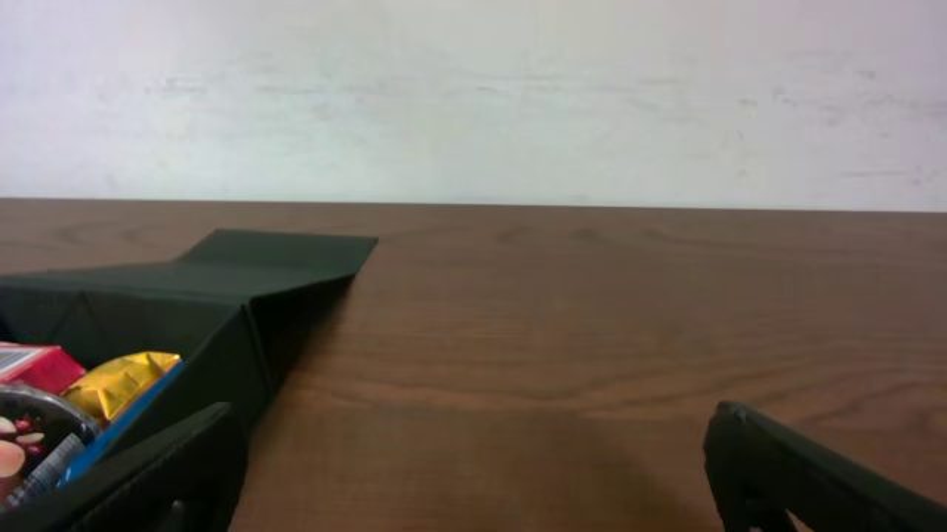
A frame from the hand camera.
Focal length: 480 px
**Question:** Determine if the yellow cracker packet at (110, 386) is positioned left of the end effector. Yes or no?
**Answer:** yes

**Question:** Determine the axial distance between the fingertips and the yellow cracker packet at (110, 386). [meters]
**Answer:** ~0.147 m

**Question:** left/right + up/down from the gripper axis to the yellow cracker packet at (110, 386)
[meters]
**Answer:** left 0.208 m / down 0.107 m

